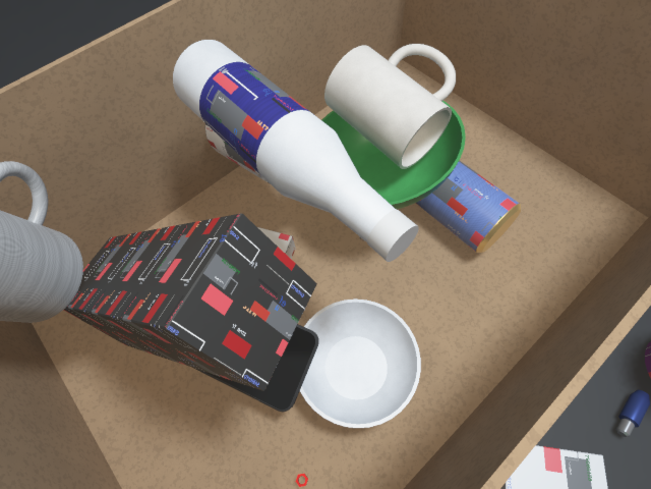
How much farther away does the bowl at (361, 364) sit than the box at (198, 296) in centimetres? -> About 21 cm.
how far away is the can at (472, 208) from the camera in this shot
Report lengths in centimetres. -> About 42 cm.
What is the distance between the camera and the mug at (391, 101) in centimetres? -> It's 37 cm away.
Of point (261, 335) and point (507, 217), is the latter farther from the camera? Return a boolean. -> true
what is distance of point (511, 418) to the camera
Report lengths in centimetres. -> The camera is 23 cm from point (511, 418).
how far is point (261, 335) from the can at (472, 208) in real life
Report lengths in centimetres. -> Roughly 28 cm.
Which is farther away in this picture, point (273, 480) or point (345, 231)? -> Point (345, 231) is further away.
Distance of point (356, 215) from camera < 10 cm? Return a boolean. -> false
